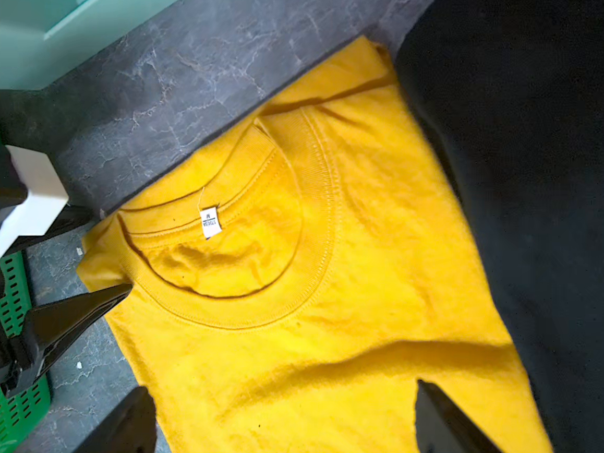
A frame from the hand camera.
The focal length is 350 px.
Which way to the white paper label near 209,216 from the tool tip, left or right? Left
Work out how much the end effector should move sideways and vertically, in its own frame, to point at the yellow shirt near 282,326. Right by 0.1 cm; down by 7.6 cm
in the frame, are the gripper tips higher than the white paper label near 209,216 No
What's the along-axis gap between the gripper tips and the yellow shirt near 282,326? 10.6 cm
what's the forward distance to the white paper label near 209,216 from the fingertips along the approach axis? 13.4 cm
